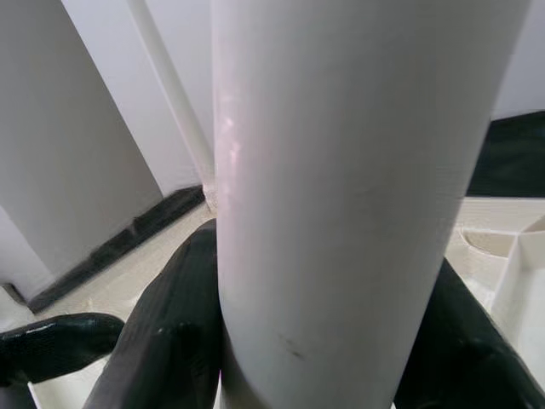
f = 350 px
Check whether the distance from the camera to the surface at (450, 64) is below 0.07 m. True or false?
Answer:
true
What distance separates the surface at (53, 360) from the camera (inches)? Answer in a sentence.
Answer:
The camera sees the surface at (53, 360) at a depth of 7 in.
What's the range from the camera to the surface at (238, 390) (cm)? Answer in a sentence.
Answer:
The z-distance from the camera to the surface at (238, 390) is 6 cm.
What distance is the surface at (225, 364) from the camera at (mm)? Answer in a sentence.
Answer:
In camera coordinates, the surface at (225, 364) has a depth of 64 mm.
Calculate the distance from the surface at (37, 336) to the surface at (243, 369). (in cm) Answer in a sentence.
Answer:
The estimated distance from the surface at (243, 369) to the surface at (37, 336) is 16 cm.
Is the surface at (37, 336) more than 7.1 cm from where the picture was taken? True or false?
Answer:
true
